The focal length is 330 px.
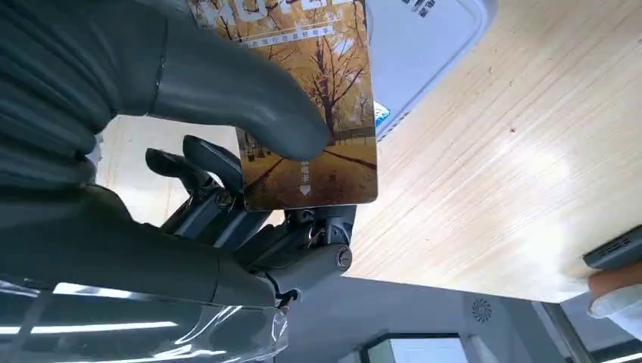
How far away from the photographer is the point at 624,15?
0.533 feet

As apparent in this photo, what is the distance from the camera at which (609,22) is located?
16.4cm

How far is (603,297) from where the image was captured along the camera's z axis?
1.353ft

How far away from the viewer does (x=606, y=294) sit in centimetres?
41.0
